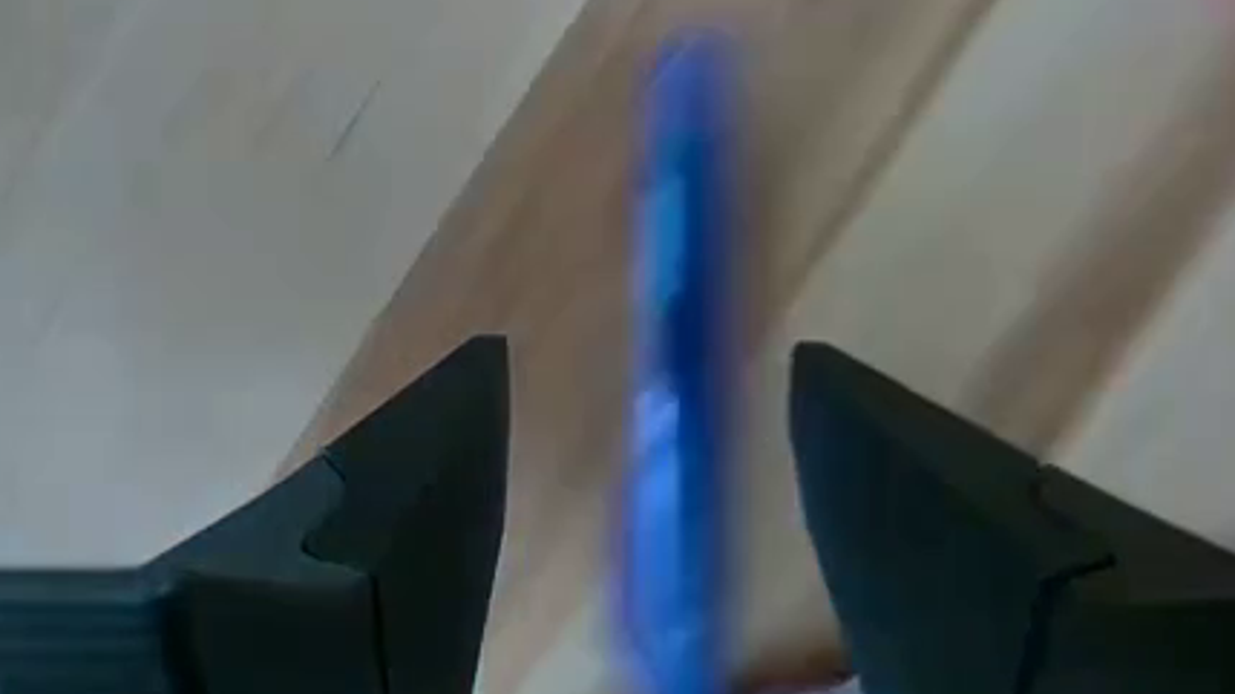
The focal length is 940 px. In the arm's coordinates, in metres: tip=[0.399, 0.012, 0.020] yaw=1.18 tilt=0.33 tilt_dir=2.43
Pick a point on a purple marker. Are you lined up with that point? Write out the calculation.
Purple marker: pixel (677, 335)
Spot straight below the gripper: (656, 377)
Error right in the image ≈ 0.003 m
Error up in the image ≈ 0.006 m
Image right, in the arm's axes = (cos(yaw), sin(yaw)) = (cos(1.18), sin(1.18)) = (0.381, 0.925)
Image up, in the arm's axes = (-sin(yaw), cos(yaw)) = (-0.925, 0.381)
Move = error right * image right + error up * image up = 0.003 * (0.381, 0.925) + 0.006 * (-0.925, 0.381) = (-0.004, 0.005) m
Target = tip + move = (0.399, 0.012) + (-0.004, 0.005) = (0.395, 0.017) m
Distance to move = sqrt((-0.004)^2 + 0.005^2) = 0.006 m
Lined up (within 0.02 m)? 0.006 < 0.02, so yes
